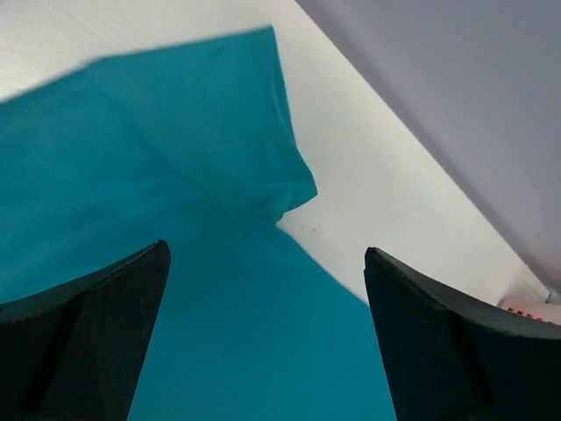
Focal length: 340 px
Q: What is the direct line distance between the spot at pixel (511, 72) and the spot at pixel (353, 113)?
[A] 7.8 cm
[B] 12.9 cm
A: B
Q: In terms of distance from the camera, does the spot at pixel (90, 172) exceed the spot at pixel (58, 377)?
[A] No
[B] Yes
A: B
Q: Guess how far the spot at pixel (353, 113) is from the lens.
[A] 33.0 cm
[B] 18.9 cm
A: A
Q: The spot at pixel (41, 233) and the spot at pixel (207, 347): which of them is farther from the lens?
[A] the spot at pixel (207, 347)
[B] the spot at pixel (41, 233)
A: A
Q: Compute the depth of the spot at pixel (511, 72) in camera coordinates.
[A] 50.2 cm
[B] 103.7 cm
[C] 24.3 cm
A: C
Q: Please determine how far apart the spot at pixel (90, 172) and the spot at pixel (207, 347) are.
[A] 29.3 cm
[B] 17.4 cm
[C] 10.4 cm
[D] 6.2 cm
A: B
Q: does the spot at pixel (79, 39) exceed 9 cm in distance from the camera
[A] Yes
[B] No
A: A
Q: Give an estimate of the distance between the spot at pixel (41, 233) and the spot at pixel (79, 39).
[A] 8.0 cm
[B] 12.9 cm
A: B
